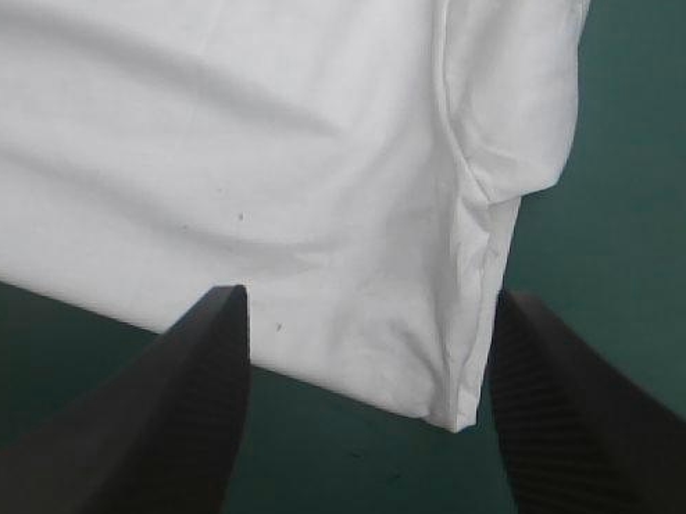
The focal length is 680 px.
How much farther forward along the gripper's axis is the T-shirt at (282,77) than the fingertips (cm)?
20 cm
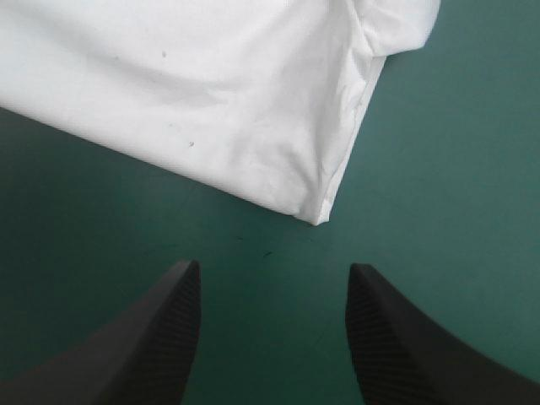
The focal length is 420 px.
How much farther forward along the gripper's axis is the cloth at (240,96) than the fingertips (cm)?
13 cm
